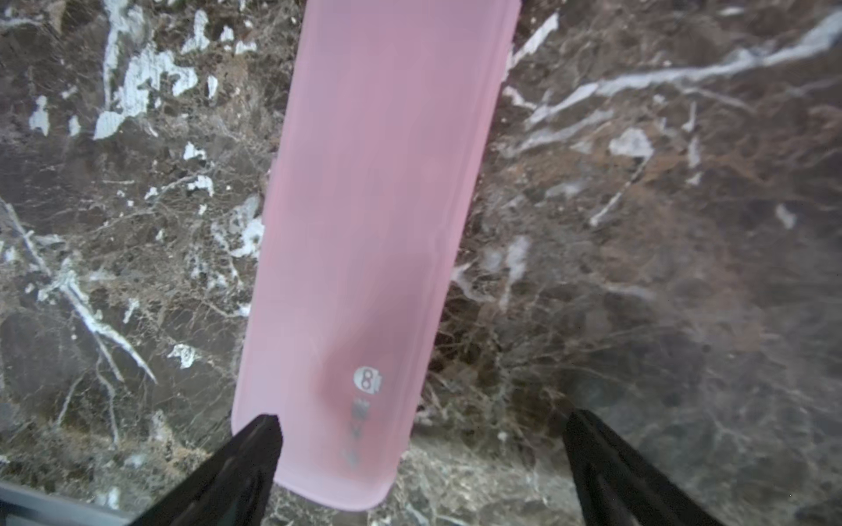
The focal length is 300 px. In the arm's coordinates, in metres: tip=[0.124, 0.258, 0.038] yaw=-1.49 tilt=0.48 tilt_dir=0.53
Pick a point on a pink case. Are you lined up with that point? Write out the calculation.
Pink case: pixel (399, 66)
Spot straight below the gripper: (435, 389)
Error right in the picture ≈ -0.014 m
Error up in the picture ≈ 0.122 m
Picture right, in the arm's axes = (cos(yaw), sin(yaw)) = (cos(-1.49), sin(-1.49)) = (0.081, -0.997)
Picture up, in the arm's axes = (-sin(yaw), cos(yaw)) = (0.997, 0.081)
Move = error right × picture right + error up × picture up = -0.014 × (0.081, -0.997) + 0.122 × (0.997, 0.081) = (0.120, 0.024) m
Goal = tip + move = (0.124, 0.258) + (0.120, 0.024) = (0.244, 0.282) m
Length of the move = √(0.120² + 0.024²) = 0.122 m
Lined up (within 0.02 m)? 0.122 ≥ 0.02, so no
